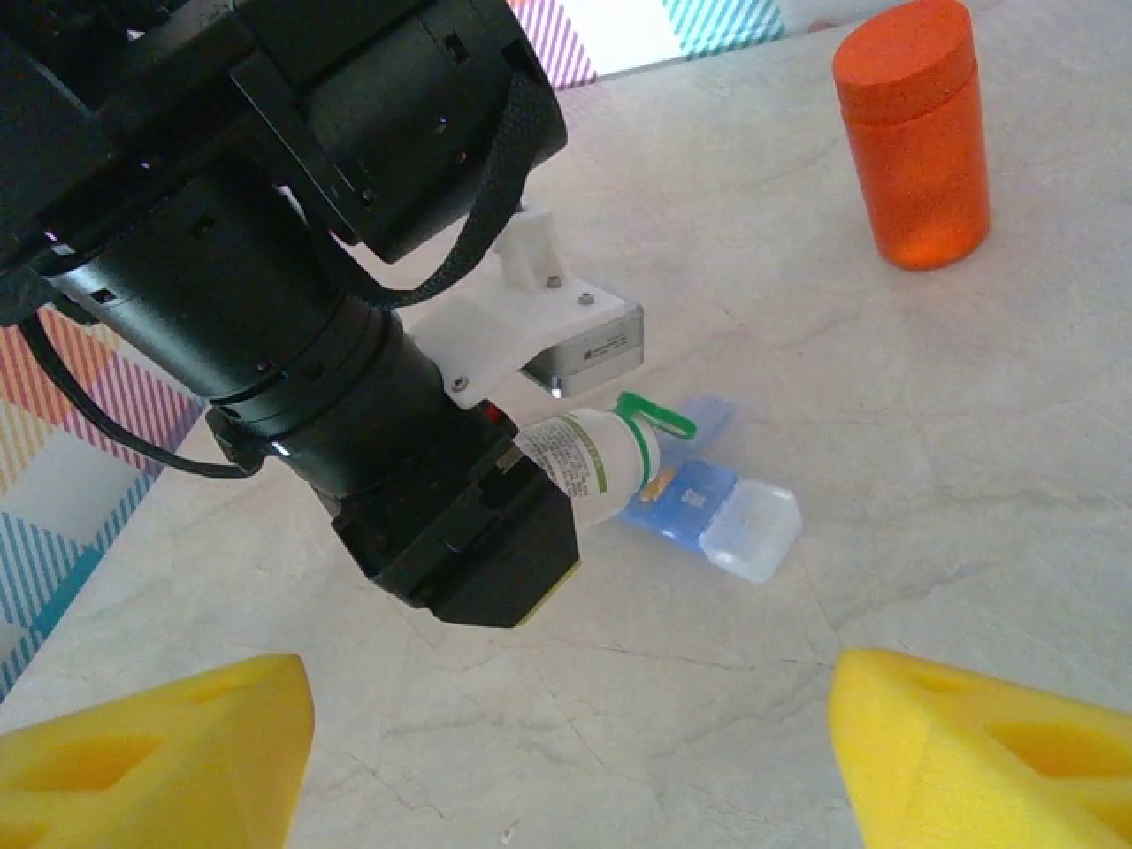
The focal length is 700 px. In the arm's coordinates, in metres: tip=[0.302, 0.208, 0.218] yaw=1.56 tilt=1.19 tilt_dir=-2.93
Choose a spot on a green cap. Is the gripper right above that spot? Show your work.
Green cap: pixel (658, 416)
Going straight down, the gripper lands: below the image
Gap right in the image ~ -0.035 m
Gap up in the image ~ 0.173 m
Image right, in the arm's axes = (cos(yaw), sin(yaw)) = (cos(1.56), sin(1.56)) = (0.011, 1.000)
Image up, in the arm's axes = (-sin(yaw), cos(yaw)) = (-1.000, 0.011)
Move = gap right * image right + gap up * image up = -0.035 * (0.011, 1.000) + 0.173 * (-1.000, 0.011) = (-0.173, -0.033) m
New position = tip + move = (0.302, 0.208) + (-0.173, -0.033) = (0.129, 0.175) m
Length of the move = sqrt((-0.173)**2 + (-0.033)**2) = 0.176 m
Lined up (within 0.02 m)? 0.176 >= 0.02, so no
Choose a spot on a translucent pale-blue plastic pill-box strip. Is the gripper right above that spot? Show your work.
Translucent pale-blue plastic pill-box strip: pixel (708, 504)
Going straight down, the gripper lands: below the image
Gap right in the image ~ -0.025 m
Gap up in the image ~ 0.137 m
Image right, in the arm's axes = (cos(yaw), sin(yaw)) = (cos(1.56), sin(1.56)) = (0.011, 1.000)
Image up, in the arm's axes = (-sin(yaw), cos(yaw)) = (-1.000, 0.011)
Move = gap right * image right + gap up * image up = -0.025 * (0.011, 1.000) + 0.137 * (-1.000, 0.011) = (-0.137, -0.023) m
New position = tip + move = (0.302, 0.208) + (-0.137, -0.023) = (0.165, 0.185) m
Length of the move = sqrt((-0.137)**2 + (-0.023)**2) = 0.139 m
Lined up (within 0.02 m)? 0.139 >= 0.02, so no
